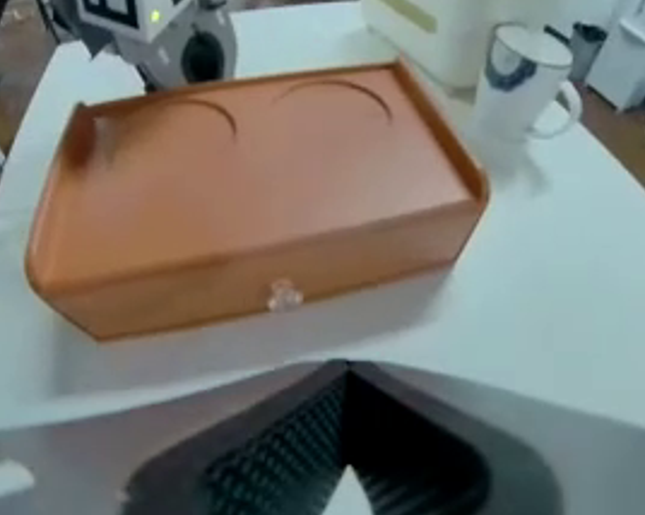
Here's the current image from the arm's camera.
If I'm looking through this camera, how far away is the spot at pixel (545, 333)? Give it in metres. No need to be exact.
0.24 metres
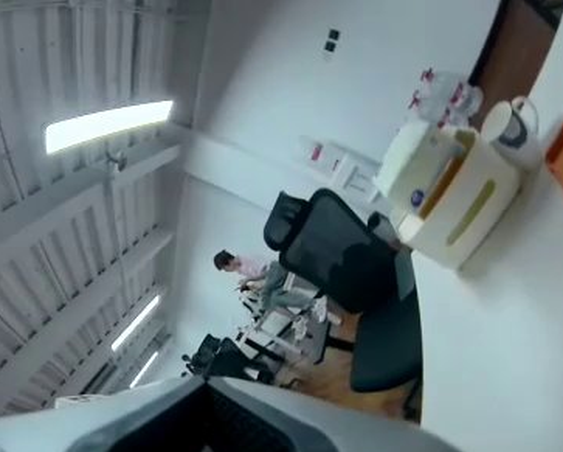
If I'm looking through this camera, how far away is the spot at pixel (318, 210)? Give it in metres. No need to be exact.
1.22 metres
